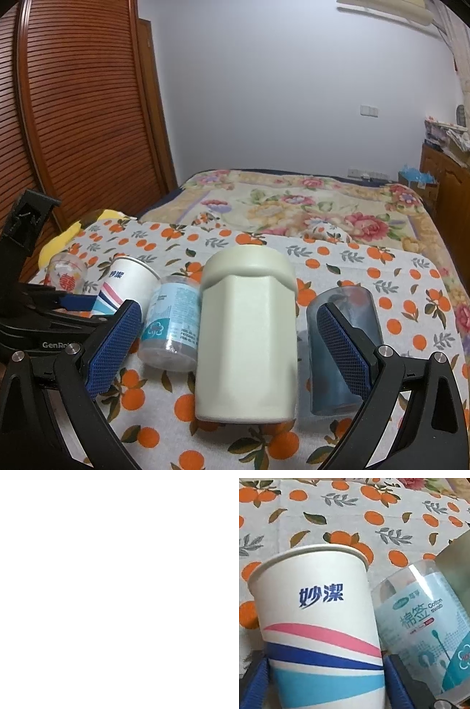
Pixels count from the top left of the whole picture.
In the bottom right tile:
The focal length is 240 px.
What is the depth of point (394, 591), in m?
0.12
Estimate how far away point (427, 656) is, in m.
0.11
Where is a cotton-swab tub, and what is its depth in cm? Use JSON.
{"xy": [435, 635], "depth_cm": 11.0}
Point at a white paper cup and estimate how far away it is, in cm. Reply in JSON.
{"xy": [322, 643], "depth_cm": 9.4}
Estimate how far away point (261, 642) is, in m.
0.15
